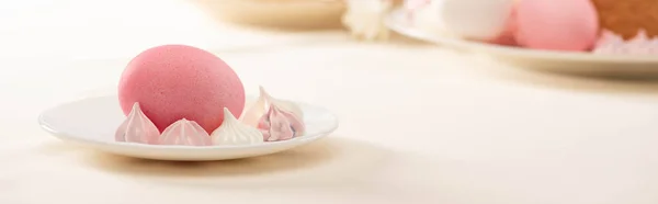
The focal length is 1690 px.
(1) Sanity check: how long is the pink egg in background at (181, 87) really? In cm, please. Reply in plain English.
Solution: The longest measurement of the pink egg in background at (181, 87) is around 5.7 cm.
(2) how long is the white ceramic plate at (109, 117)
In cm, please. Reply in plain English.
Solution: The maximum extent of the white ceramic plate at (109, 117) is roughly 13.8 cm.
(3) Report the point-to-point distance between the pink meringue at (185, 134) and the white ceramic plate at (109, 117). In cm, please. Reply in plain English.
Solution: The direct distance between the pink meringue at (185, 134) and the white ceramic plate at (109, 117) works out to 7.5 cm.
(4) Longest side of the meringue cookie at (265, 106) — how long? In cm, please. Reply in plain English.
Solution: Measured along its longest side, the meringue cookie at (265, 106) is about 2.7 cm.
